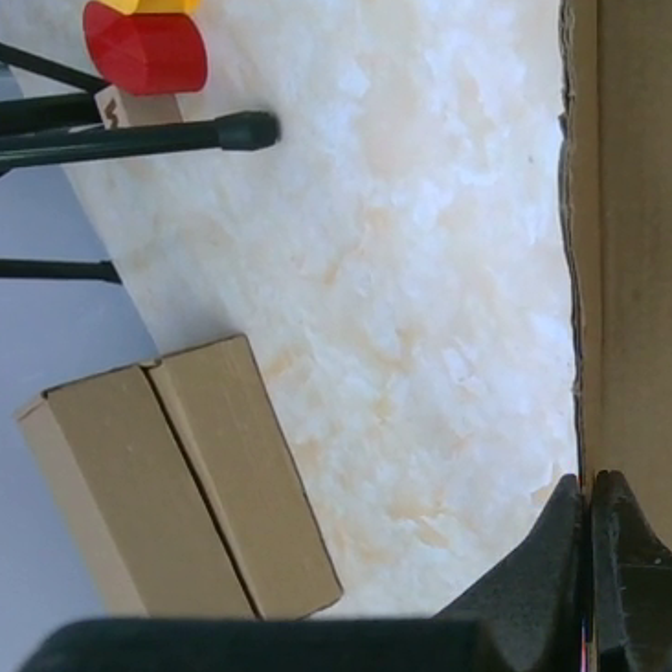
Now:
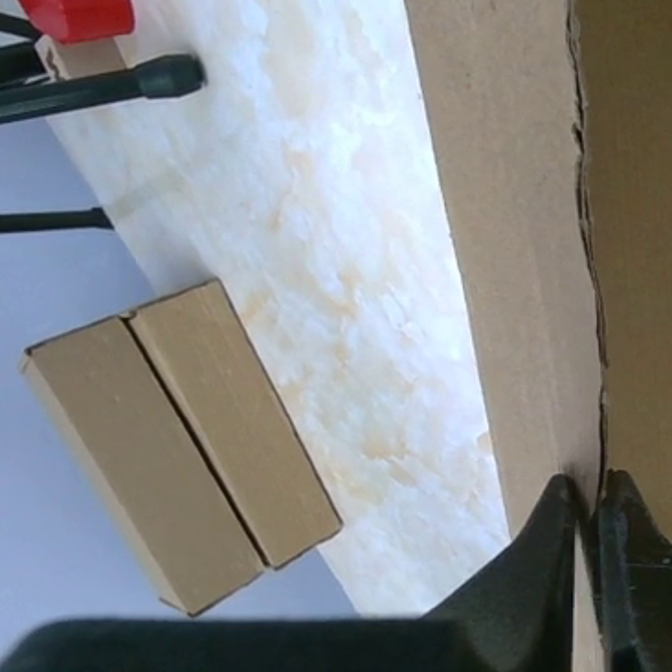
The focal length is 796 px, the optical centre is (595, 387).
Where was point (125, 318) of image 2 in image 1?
[146, 367]
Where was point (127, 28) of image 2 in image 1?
[197, 86]
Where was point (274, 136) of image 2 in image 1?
[350, 193]
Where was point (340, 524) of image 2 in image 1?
[341, 591]
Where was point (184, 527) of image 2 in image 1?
[184, 588]
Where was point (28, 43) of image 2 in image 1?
[83, 93]
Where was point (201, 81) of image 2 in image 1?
[275, 138]
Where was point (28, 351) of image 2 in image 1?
[44, 394]
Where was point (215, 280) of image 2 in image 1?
[240, 335]
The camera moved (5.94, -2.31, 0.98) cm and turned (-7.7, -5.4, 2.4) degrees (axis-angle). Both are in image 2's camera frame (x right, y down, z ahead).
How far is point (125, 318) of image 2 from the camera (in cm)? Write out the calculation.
Same point in image 1: (146, 367)
Lens distortion: small
Without the rotation = (146, 367) rotated by (7.7, 5.4, -2.4) degrees = (233, 279)
Disparity in x = 233 − 125 = 108 px
Pixels from centre = 233 − 595 = -362 px
Depth = (focal length × move right − pixels from centre × move ahead) ÷ disparity = (796 × 5.94 − (-362) × 0.98) ÷ 108 = (4728.24 − (-354.76)) ÷ 108 = 5083 ÷ 108 = 47.1 cm
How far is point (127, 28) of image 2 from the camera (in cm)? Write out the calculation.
Same point in image 1: (197, 86)
Lens distortion: small
Without the rotation = (197, 86) rotated by (7.7, 5.4, -2.4) degrees = (252, -11)
Disparity in x = 252 − 127 = 125 px
Pixels from centre = 252 − 595 = -343 px
Depth = (focal length × move right − pixels from centre × move ahead) ÷ disparity = (796 × 5.94 − (-343) × 0.98) ÷ 125 = (4728.24 − (-336.14)) ÷ 125 = 5064.38 ÷ 125 = 40.5 cm
